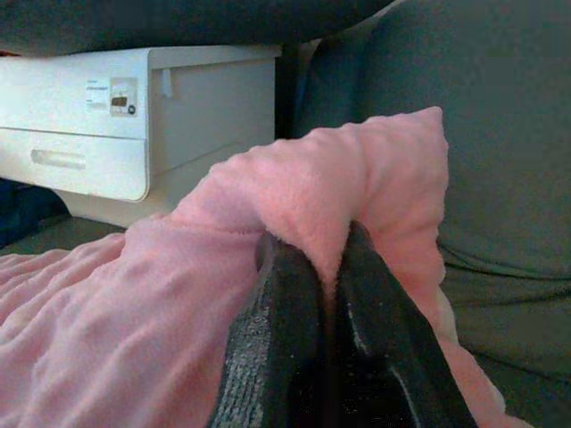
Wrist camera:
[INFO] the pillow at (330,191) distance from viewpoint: 85 millimeters.
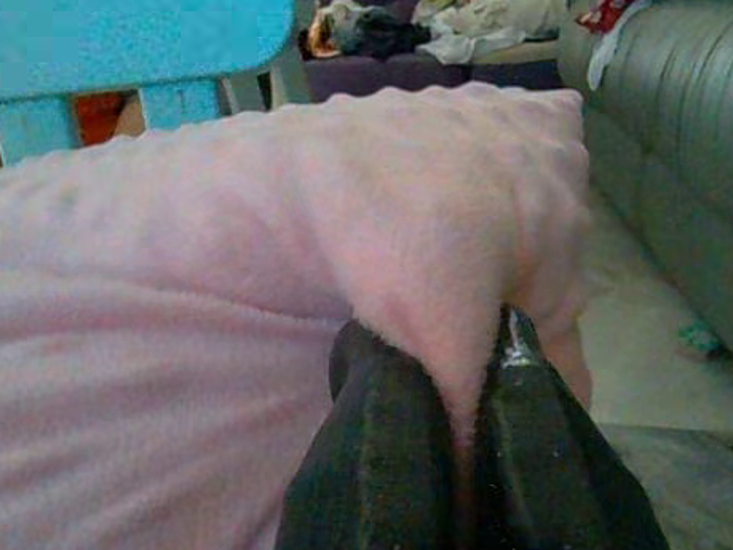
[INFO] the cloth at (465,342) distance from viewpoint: 74 millimeters.
